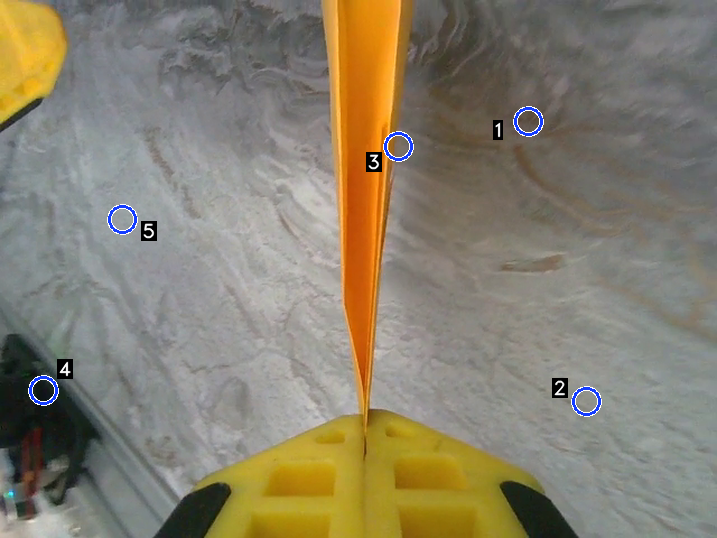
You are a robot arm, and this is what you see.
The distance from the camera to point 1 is 17.8 cm.
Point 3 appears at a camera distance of 21.3 cm.
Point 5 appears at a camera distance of 36.1 cm.
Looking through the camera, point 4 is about 37.9 cm away.
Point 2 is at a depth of 15.2 cm.
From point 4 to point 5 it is 16.9 cm.
